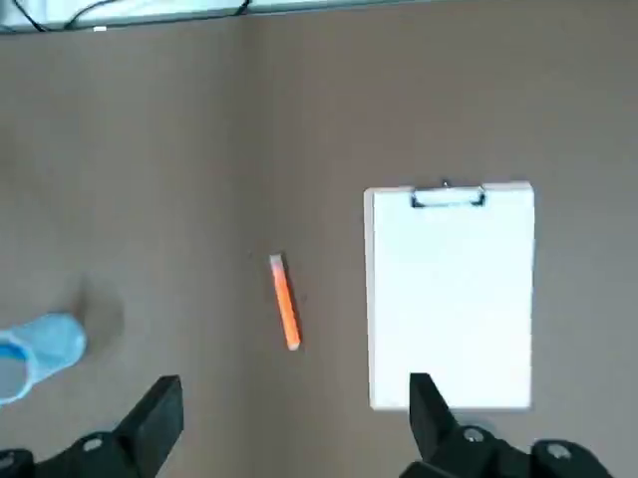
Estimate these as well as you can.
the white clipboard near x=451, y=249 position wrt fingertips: Right 18.2 cm, up 0.1 cm and forward 36.3 cm.
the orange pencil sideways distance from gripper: Left 4.4 cm.
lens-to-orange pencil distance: 53.0 cm.
